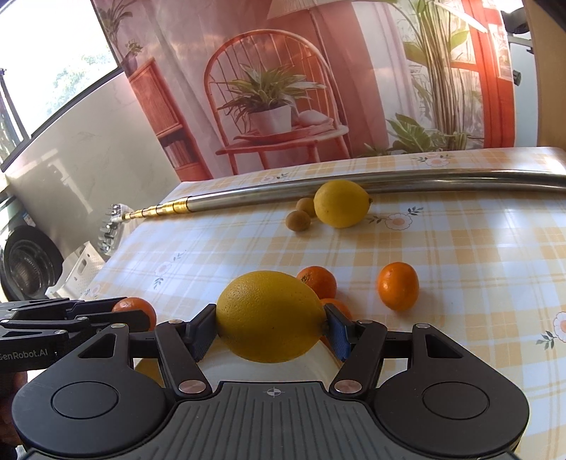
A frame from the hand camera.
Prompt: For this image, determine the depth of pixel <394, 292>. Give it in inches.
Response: ~7.3 in.

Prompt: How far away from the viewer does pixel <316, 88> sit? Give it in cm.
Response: ~62.1 cm.

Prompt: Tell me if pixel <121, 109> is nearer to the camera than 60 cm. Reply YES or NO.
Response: NO.

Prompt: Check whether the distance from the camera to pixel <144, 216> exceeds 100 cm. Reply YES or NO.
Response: NO.

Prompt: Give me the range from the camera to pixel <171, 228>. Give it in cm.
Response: ~46.1 cm.

